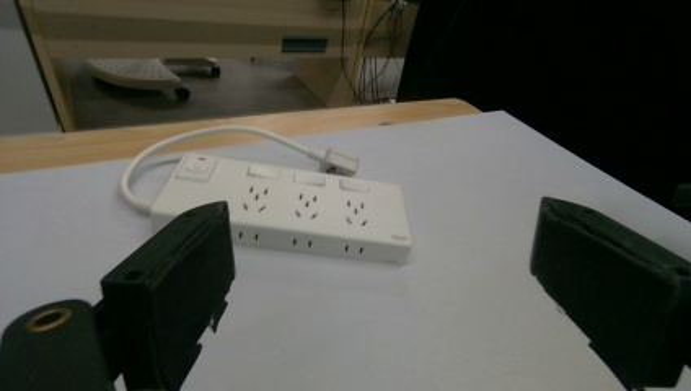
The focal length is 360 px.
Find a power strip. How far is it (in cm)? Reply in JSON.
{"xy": [300, 210], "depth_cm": 30.5}
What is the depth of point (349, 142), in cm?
45.9
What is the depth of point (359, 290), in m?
0.284
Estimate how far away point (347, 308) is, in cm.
26.8
